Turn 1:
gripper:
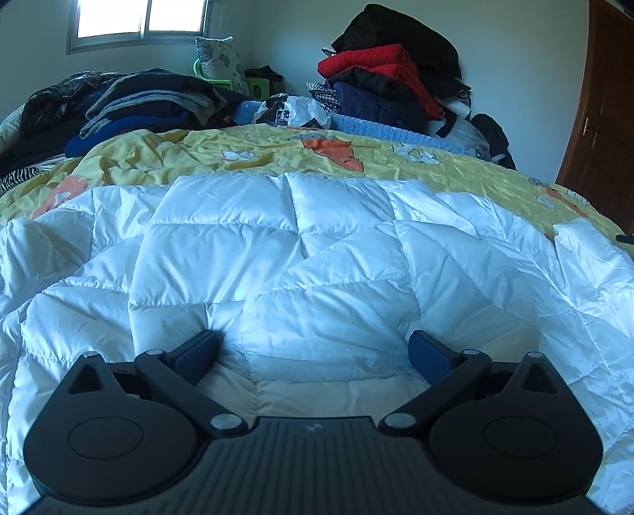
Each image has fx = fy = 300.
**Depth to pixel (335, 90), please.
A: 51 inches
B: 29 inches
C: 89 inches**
A

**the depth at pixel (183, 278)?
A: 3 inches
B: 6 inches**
B

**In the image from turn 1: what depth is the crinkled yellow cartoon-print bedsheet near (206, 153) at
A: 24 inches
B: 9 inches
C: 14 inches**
C

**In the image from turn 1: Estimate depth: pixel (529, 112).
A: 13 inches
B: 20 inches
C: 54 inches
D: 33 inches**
C

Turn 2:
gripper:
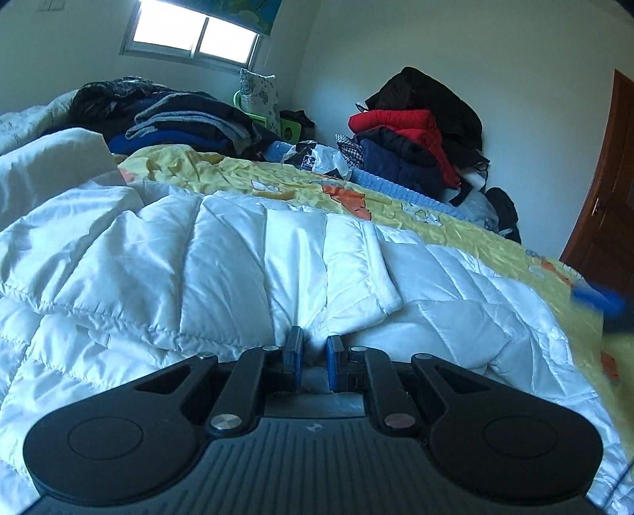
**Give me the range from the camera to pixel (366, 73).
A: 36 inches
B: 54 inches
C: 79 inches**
C

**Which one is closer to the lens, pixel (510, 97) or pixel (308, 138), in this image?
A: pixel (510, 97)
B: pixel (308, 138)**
A

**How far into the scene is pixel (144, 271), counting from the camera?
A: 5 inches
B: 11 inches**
A

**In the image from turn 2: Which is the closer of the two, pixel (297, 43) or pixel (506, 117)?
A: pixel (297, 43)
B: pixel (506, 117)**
B

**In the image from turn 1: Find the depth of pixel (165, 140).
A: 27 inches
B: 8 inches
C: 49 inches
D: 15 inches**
D

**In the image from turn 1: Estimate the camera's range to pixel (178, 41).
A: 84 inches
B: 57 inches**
B

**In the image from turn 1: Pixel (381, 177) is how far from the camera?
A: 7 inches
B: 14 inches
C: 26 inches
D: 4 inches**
B

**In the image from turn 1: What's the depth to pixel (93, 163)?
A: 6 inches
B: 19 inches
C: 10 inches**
C

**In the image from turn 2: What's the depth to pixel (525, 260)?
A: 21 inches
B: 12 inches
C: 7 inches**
A

